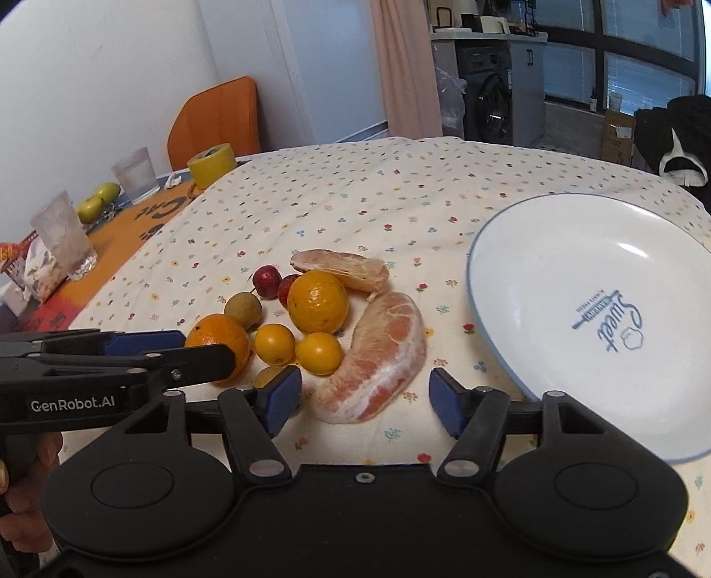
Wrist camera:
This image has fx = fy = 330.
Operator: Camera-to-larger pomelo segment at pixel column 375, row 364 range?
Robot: about 16.5 centimetres
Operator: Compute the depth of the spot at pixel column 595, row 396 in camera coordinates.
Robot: about 13.7 centimetres
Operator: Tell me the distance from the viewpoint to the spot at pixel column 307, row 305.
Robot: about 19.0 centimetres
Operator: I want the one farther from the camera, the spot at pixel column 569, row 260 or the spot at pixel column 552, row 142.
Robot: the spot at pixel column 552, row 142
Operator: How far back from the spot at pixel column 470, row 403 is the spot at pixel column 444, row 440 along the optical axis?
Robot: about 5.1 centimetres
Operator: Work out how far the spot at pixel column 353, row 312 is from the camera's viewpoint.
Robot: about 21.9 centimetres
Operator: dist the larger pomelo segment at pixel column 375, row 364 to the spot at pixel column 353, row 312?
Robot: about 6.0 centimetres
